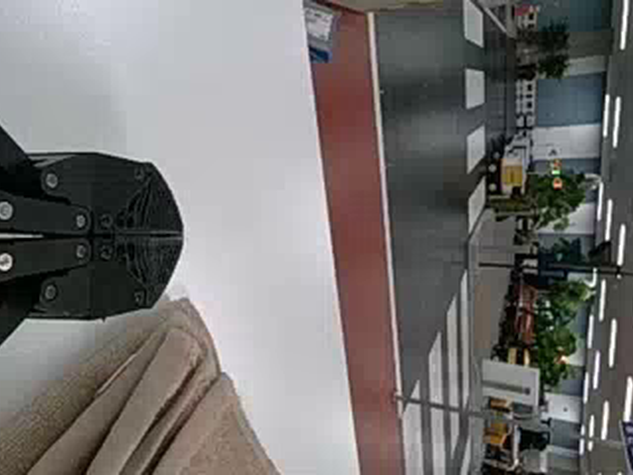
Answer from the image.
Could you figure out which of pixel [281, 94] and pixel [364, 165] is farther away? pixel [364, 165]
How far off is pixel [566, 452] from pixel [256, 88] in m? 12.73 m
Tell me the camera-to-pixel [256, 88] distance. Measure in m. 0.37 m
